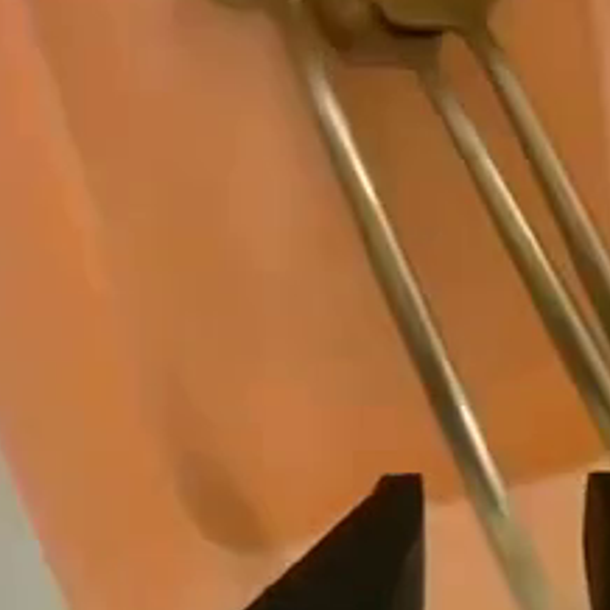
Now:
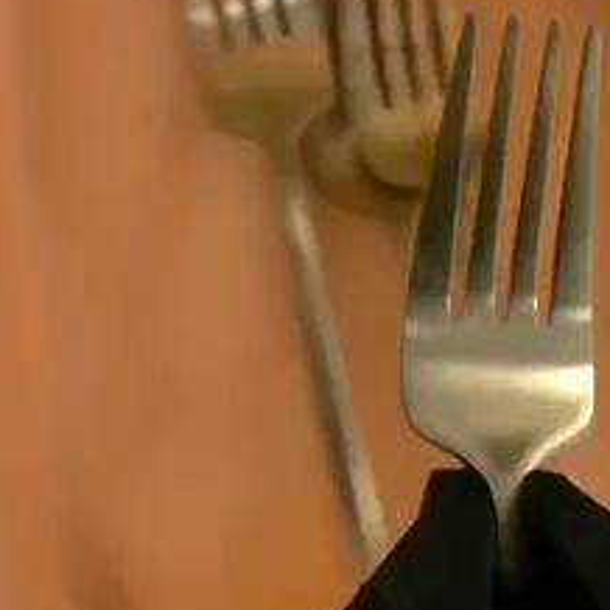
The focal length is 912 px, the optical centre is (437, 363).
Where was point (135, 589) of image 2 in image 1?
[251, 496]
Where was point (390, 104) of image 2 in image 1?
out of view
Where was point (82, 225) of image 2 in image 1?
[121, 137]
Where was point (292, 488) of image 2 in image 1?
[382, 372]
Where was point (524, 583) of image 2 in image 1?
on the gripper
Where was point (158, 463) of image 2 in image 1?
[245, 366]
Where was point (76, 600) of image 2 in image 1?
[197, 514]
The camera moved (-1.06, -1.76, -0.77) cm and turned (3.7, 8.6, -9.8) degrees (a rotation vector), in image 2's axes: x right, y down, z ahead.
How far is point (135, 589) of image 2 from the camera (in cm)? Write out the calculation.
In image 1: (251, 496)
Lens distortion: small
With the camera's turn undone = (251, 496) rotated by (-3.7, -8.6, 9.8) degrees = (74, 516)
Disparity in y = 516 - 589 = -73 px
Pixels from centre = 516 - 363 = 153 px
Depth = (focal length · move down - pixels from centre · move ahead) / disparity = (912 · (-1.76) - 153 · (-0.77)) / (-73) = (-1605.12 - (-117.81)) / (-73) = -1487.31 / (-73) = 20.4 cm
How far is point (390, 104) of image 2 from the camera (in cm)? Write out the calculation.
In image 1: out of view, so can't triangulate
Estimated depth ≈ 16.8 cm
